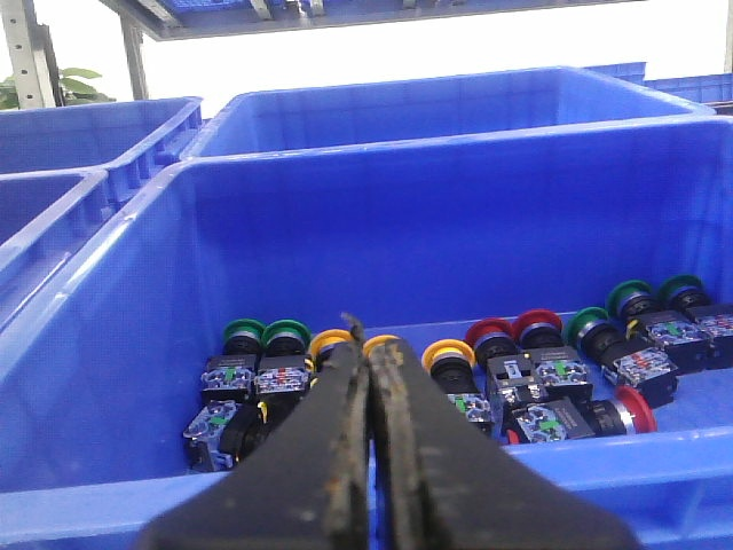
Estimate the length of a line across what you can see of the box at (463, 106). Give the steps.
True size ~ 42.3 cm
Opposite edges: (203, 129), (652, 91)
Size in pixels = sqrt((652 - 203)**2 + (129 - 91)**2) = 451 px
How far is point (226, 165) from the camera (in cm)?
41.0
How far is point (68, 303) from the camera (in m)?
0.24
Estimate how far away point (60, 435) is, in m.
0.22
